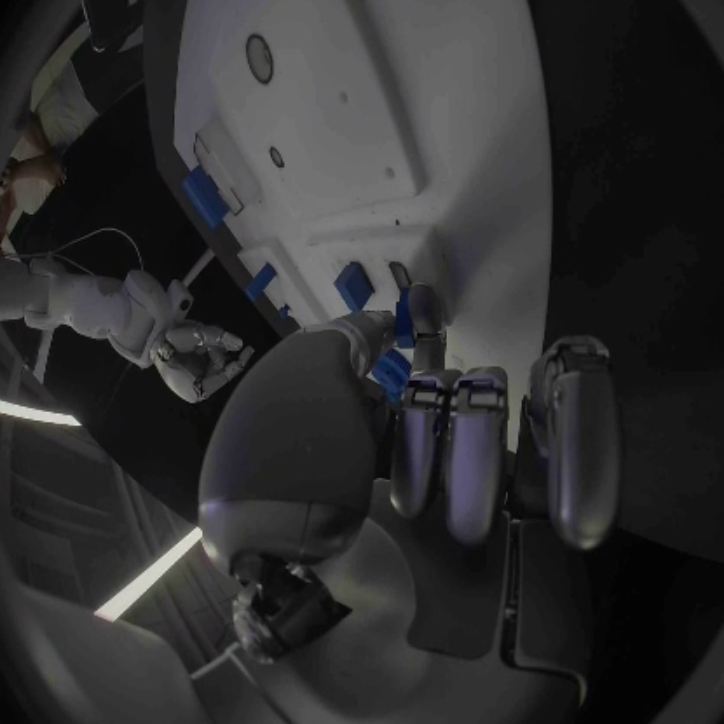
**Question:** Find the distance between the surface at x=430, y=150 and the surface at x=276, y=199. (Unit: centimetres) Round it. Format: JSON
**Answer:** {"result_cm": 14}

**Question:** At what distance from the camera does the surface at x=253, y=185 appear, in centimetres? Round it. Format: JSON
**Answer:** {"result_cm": 17}

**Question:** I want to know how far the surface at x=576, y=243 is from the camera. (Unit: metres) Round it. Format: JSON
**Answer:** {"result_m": 0.06}

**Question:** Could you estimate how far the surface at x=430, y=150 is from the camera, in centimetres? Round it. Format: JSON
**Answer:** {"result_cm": 8}

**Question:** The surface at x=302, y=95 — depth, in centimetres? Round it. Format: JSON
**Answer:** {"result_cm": 8}

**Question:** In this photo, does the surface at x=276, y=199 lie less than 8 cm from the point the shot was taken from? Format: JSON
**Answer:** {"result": false}

